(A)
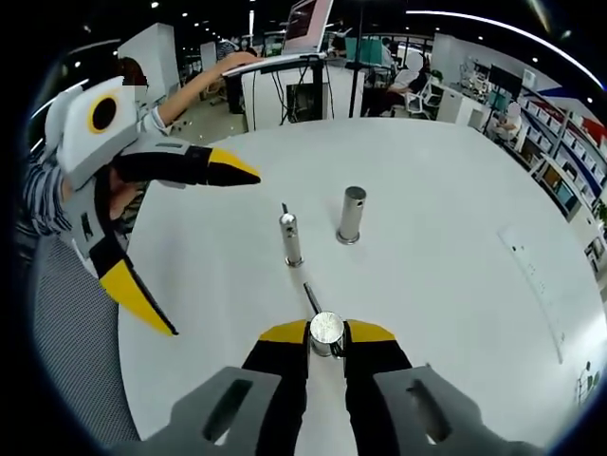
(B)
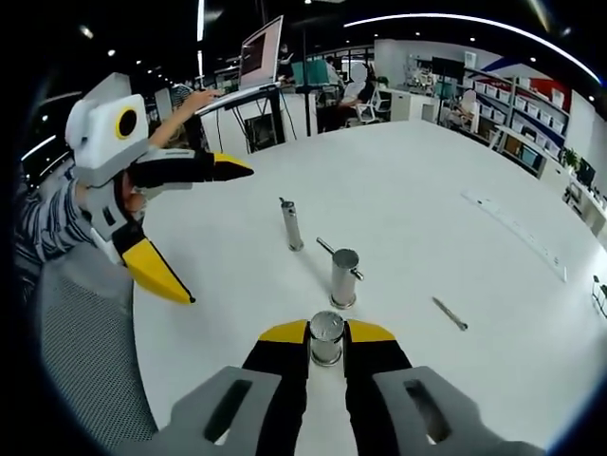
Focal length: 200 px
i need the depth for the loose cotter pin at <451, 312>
0.160m

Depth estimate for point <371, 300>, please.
0.185m

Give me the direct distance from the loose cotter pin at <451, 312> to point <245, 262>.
0.238m

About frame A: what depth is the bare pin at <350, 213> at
0.190m

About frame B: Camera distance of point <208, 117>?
1.414m

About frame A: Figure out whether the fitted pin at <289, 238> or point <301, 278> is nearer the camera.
The fitted pin at <289, 238>

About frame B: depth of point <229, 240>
0.257m

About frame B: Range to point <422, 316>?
0.165m

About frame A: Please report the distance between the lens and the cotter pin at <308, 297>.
0.181m

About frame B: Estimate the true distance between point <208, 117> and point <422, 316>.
2.001m

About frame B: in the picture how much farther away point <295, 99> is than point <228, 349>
1.491m

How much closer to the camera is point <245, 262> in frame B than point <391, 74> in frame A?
1.444m

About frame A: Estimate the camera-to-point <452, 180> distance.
0.311m

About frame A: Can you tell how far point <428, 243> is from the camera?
0.221m

